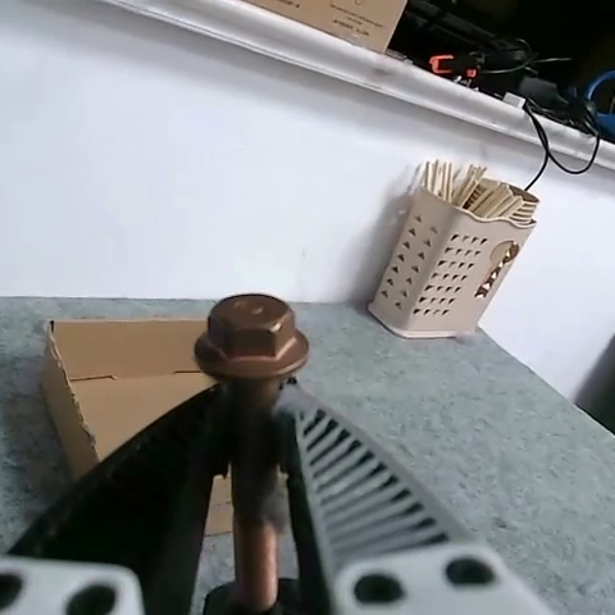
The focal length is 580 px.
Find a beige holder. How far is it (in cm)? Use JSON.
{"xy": [449, 276], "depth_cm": 61.7}
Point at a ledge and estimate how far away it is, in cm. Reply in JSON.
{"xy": [374, 68], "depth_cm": 49.2}
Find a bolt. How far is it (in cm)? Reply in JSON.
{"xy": [250, 344], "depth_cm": 10.9}
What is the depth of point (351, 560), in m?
0.08
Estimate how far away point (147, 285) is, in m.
0.53
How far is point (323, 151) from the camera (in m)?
0.55
